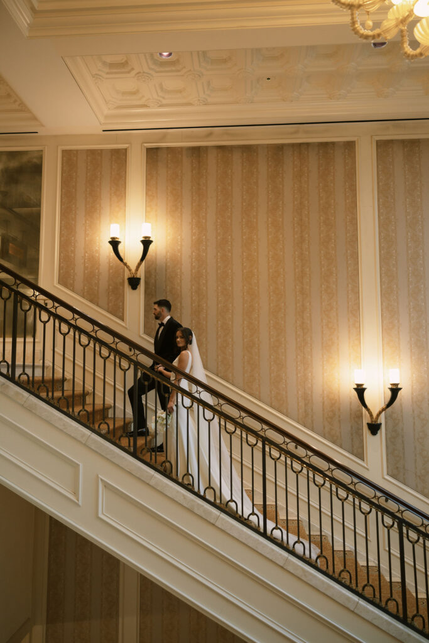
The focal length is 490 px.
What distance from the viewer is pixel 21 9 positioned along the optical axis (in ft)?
13.1

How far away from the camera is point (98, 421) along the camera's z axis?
480 centimetres

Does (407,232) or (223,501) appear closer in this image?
(223,501)

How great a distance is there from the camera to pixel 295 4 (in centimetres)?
399

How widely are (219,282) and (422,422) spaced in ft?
8.93

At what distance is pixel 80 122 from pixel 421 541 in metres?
5.92

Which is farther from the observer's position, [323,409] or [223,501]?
[323,409]

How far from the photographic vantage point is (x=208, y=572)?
3.66 metres

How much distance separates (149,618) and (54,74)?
595 centimetres

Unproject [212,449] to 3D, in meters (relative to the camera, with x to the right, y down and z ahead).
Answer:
(-0.02, 1.09, 4.20)

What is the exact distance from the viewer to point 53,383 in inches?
154

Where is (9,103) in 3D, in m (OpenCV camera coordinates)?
(-2.30, -2.46, 5.55)

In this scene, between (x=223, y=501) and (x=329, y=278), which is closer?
(x=223, y=501)

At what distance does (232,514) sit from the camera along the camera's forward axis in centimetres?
372

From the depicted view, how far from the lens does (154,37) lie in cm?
421

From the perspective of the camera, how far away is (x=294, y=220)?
5.73m

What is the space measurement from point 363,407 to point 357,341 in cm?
73

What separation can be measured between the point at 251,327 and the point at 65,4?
353cm

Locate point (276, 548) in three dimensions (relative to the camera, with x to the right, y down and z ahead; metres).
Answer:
(0.46, 1.69, 3.66)

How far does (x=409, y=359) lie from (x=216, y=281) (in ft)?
7.62

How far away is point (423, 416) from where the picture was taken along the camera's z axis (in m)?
5.36
